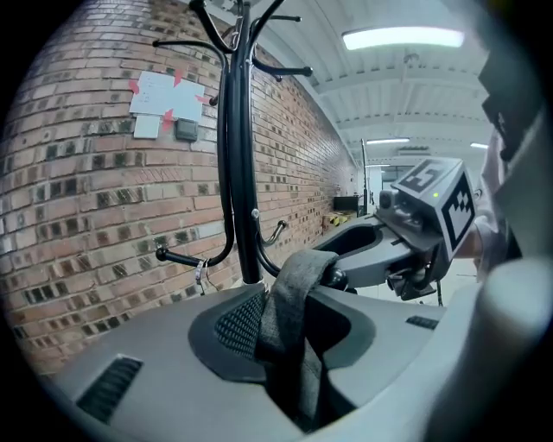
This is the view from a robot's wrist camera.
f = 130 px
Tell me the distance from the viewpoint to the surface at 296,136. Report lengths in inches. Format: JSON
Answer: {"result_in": 42.0}
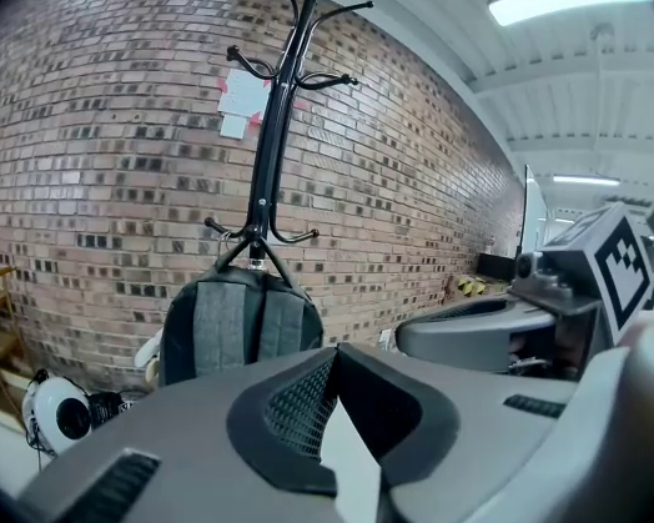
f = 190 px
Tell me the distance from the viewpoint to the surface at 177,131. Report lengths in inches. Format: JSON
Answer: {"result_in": 20.1}
